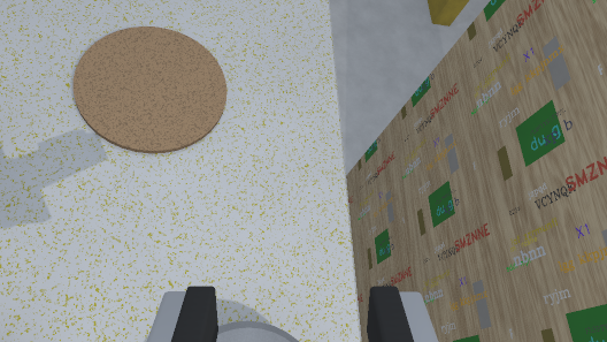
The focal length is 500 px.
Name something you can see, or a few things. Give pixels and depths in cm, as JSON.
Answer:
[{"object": "coaster", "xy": [150, 90], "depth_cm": 33.7}]

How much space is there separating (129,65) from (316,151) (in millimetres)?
144

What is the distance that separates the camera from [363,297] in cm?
97.6

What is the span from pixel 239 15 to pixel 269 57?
0.04m

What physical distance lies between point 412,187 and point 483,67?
0.24m

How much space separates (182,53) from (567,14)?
0.40 m

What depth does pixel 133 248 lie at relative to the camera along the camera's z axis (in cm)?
29.4

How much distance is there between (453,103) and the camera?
71.6 cm

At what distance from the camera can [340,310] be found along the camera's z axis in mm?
312

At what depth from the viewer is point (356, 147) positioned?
3.841 feet

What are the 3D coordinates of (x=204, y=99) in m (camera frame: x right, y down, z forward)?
(-0.069, -0.050, 0.345)

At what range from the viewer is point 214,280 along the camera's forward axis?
29.9 cm

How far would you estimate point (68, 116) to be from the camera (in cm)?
31.7

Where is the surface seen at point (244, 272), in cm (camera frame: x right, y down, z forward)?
(-3.6, 6.2, 30.6)

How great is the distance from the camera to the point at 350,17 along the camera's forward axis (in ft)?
4.42

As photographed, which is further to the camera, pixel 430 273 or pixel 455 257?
pixel 430 273
